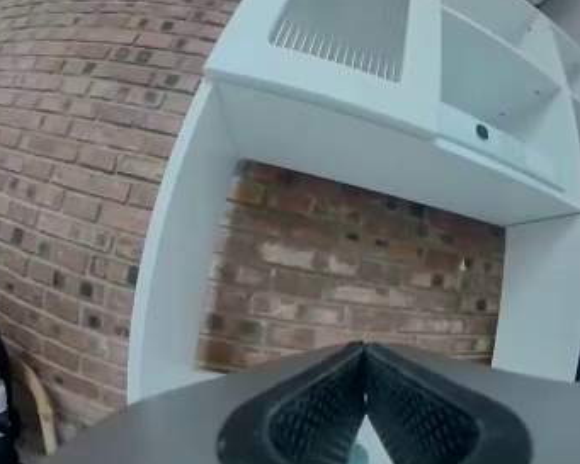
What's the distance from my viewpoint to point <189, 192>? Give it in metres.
Close to 0.329 m.
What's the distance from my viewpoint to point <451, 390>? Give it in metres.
Close to 0.062 m.
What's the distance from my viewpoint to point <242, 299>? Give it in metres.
Close to 0.580 m.
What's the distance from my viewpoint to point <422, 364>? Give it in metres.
Close to 0.084 m.
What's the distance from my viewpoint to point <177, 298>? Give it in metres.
Close to 0.359 m.
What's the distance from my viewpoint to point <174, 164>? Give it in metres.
Close to 0.283 m.
